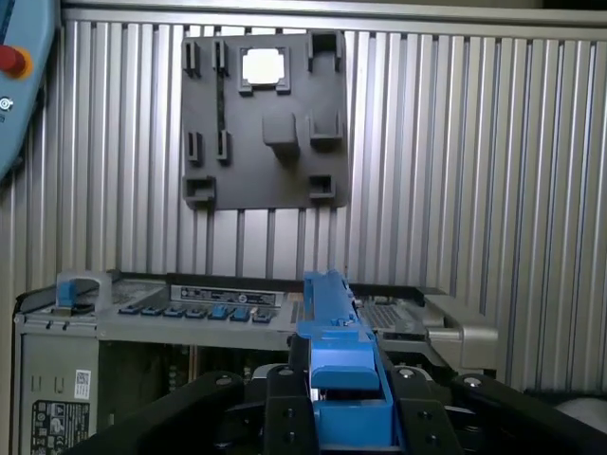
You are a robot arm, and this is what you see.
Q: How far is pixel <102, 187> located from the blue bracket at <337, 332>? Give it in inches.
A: roughly 18.3 inches
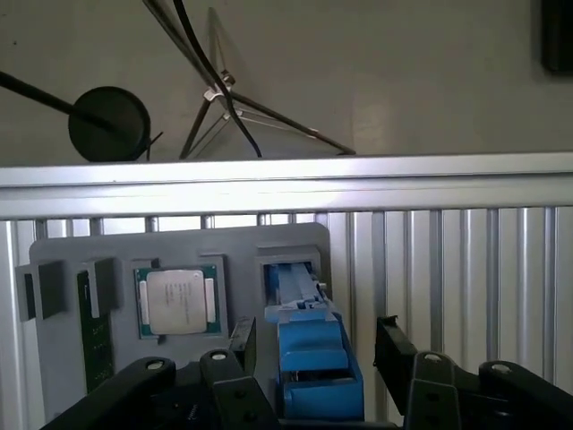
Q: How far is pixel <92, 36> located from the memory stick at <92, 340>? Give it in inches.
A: roughly 44.0 inches
